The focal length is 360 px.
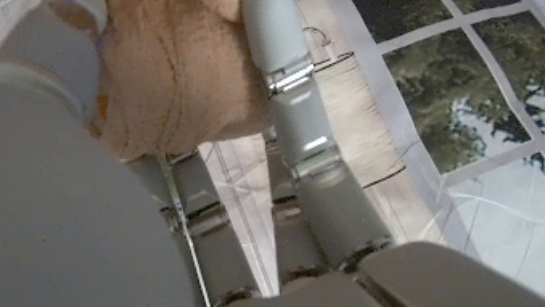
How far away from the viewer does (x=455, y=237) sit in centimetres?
32.4

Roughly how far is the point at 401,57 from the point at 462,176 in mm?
110

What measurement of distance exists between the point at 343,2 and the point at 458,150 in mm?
163

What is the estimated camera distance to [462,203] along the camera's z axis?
33.5cm

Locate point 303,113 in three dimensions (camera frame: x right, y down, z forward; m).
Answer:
(0.008, -0.010, 0.113)

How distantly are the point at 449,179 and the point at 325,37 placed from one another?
6.18 inches

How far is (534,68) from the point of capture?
1.289 ft

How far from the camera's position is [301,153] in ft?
0.369

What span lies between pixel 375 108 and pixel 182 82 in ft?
0.881

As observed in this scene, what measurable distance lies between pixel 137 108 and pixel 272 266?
0.706 ft

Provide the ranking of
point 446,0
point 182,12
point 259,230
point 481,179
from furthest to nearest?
1. point 446,0
2. point 481,179
3. point 259,230
4. point 182,12

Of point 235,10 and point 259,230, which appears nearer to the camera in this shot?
point 235,10

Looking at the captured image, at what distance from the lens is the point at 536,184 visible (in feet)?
1.144

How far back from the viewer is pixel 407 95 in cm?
36.1

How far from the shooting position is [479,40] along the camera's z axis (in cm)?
39.5

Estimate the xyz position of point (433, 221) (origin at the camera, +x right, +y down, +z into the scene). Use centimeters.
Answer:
(12.6, 5.4, 32.6)

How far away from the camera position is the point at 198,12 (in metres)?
0.114

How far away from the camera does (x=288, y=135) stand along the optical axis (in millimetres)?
113

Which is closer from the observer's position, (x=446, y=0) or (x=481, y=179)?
(x=481, y=179)

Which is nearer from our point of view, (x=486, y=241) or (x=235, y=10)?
(x=235, y=10)

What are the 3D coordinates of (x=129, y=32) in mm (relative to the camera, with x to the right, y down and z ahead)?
(-43, -33, 106)

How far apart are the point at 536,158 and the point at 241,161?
0.795ft

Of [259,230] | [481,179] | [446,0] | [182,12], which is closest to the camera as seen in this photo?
[182,12]
